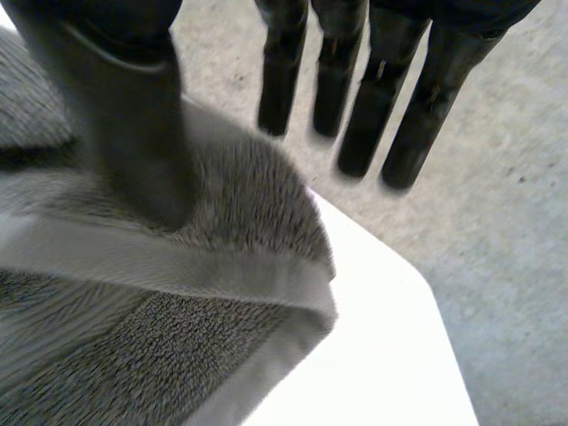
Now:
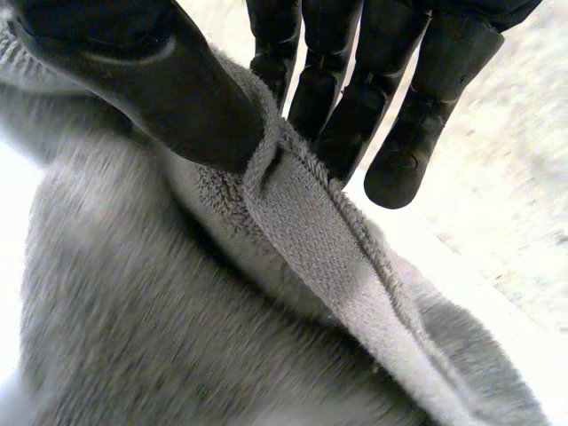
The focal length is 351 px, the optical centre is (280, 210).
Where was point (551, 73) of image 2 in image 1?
out of view
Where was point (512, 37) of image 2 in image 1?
out of view
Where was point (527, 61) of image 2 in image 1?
out of view
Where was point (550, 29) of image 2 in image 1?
out of view
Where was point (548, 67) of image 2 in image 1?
out of view
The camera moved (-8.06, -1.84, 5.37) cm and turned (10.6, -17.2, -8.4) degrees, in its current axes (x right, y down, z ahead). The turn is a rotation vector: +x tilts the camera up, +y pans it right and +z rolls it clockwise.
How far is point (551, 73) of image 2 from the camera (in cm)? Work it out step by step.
In image 1: out of view, so can't triangulate
Estimated depth ≈ 42.2 cm
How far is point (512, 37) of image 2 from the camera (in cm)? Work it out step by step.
In image 1: out of view, so can't triangulate
Estimated depth ≈ 43.6 cm
